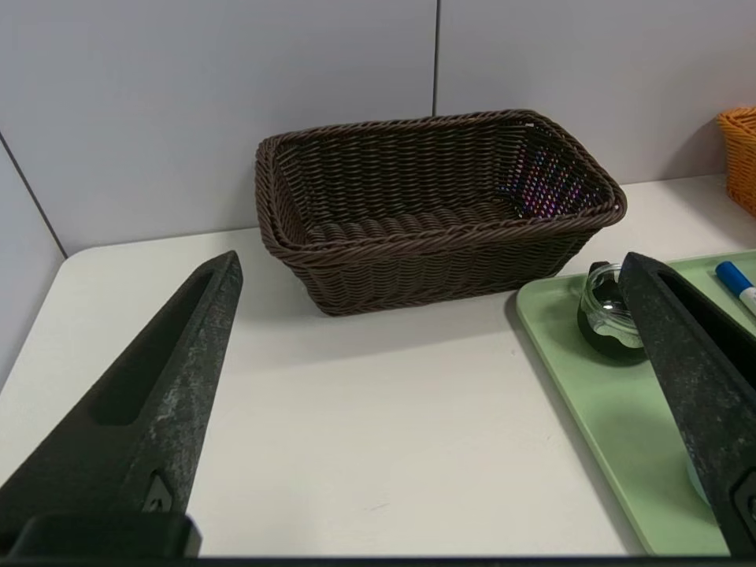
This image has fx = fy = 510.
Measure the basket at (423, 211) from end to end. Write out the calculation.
True size ≈ 29.3 cm
Endpoints: (261, 230), (615, 184)
Size in the image = √((615 − 261)² + (230 − 184)²) = 357 px
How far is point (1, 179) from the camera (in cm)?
44.3
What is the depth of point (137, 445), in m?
0.070
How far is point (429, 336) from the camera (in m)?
0.430
